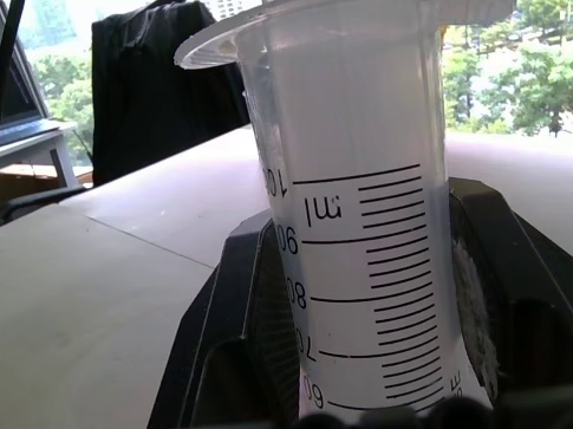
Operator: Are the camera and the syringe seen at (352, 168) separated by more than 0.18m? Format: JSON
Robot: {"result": false}
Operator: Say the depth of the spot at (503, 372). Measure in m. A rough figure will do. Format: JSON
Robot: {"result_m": 0.06}
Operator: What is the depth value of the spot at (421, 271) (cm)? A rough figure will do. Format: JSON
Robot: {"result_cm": 8}
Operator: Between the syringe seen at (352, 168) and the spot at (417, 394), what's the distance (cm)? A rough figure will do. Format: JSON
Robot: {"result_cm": 4}
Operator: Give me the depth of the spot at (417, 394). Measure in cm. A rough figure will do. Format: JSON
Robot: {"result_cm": 9}
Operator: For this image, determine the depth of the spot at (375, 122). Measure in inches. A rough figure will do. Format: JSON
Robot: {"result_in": 3}
